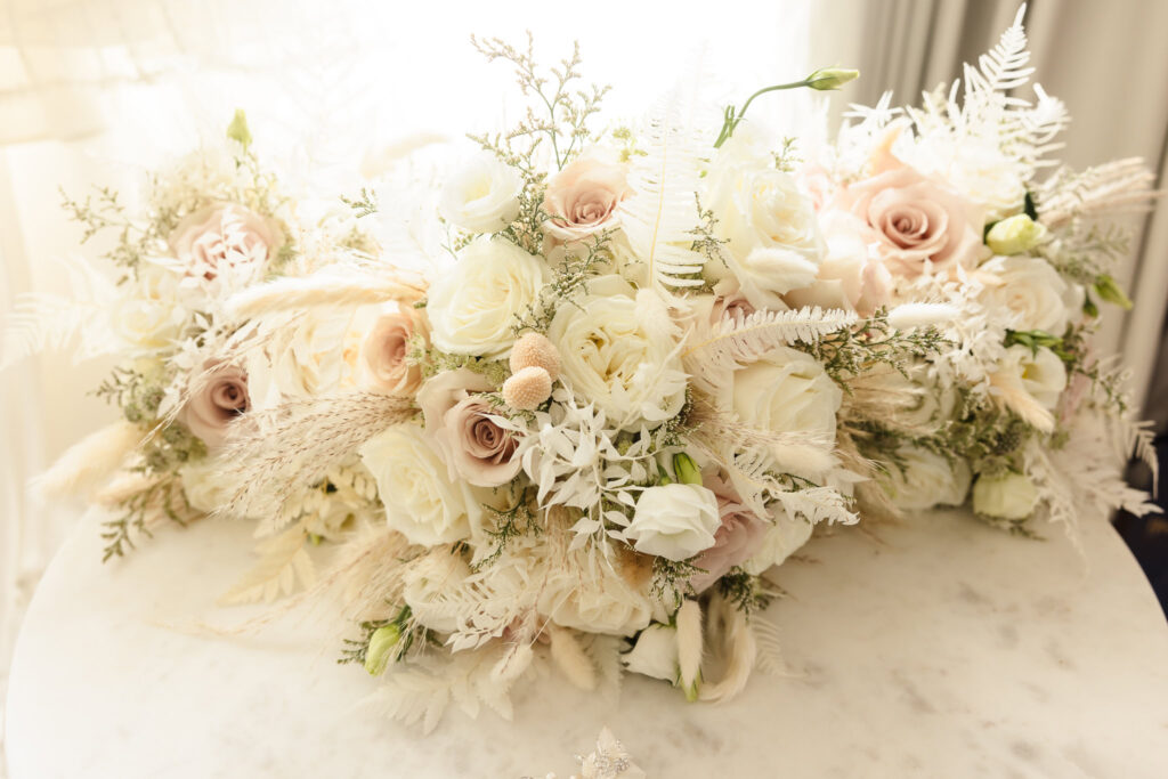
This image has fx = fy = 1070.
Seen from the camera, the bleached fern frond @ column 666, row 197 lies at a depth of 0.58 m.
The depth of the spot at column 954, row 286 is 0.73 m.
The estimated depth of the spot at column 1002, row 132 from the camera is 0.78 m.
